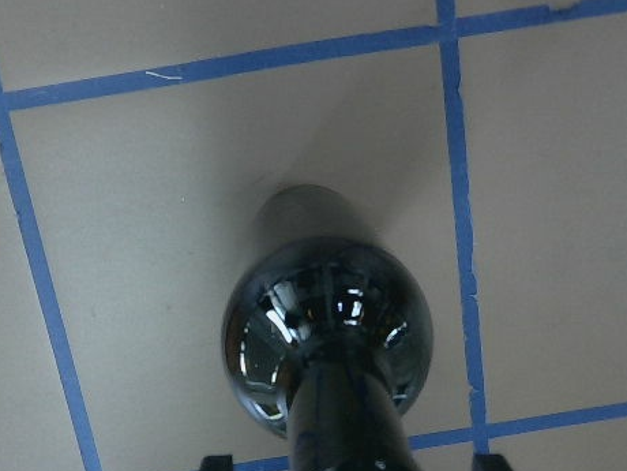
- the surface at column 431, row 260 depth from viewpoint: 36.6 centimetres
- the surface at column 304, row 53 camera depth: 34.0 centimetres
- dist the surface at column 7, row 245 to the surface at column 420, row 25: 25.7 centimetres
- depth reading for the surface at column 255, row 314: 19.7 centimetres
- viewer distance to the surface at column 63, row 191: 35.0 centimetres
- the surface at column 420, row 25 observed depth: 33.9 centimetres
